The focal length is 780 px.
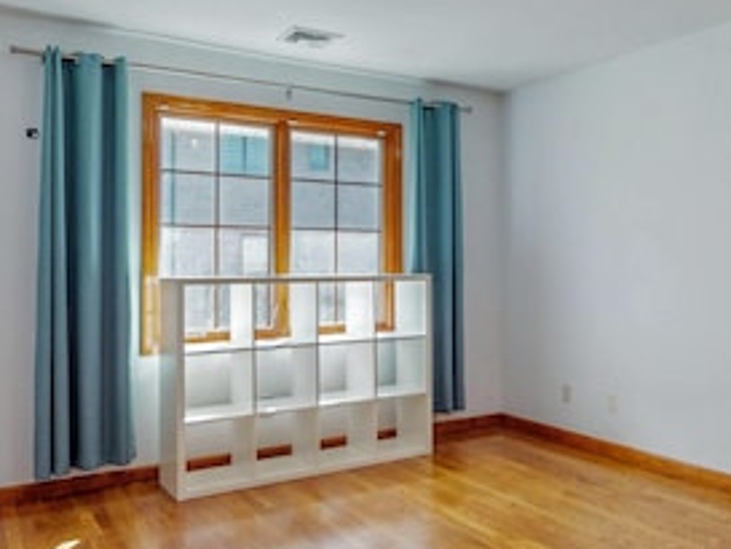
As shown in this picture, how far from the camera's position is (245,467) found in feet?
14.9

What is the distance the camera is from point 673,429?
4.09 metres

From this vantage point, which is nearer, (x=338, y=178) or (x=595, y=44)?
(x=595, y=44)

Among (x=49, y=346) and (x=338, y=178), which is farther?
(x=338, y=178)

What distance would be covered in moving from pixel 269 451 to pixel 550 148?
264 centimetres

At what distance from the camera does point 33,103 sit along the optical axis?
442 cm

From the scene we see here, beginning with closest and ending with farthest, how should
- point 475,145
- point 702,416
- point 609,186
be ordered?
point 702,416, point 609,186, point 475,145

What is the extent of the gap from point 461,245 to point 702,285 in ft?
6.29

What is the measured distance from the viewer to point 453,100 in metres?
5.46

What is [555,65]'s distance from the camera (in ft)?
15.8

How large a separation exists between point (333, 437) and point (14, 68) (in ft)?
8.79

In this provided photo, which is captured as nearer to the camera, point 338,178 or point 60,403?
point 60,403

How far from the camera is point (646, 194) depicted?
431cm

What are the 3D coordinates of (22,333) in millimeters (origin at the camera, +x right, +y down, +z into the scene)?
(-1659, 292, 4400)

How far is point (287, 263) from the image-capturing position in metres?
4.98

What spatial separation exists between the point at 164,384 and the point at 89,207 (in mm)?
993

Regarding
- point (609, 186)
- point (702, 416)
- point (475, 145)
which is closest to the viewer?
point (702, 416)

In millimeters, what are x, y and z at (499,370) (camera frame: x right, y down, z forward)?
(1016, 712, 5664)

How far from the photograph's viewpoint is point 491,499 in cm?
391

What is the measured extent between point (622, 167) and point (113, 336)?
2.99 m

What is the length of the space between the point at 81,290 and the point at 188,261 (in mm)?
598

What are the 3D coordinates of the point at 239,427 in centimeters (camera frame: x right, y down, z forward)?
(-64, 84, 456)

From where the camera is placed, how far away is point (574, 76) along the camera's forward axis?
16.0ft
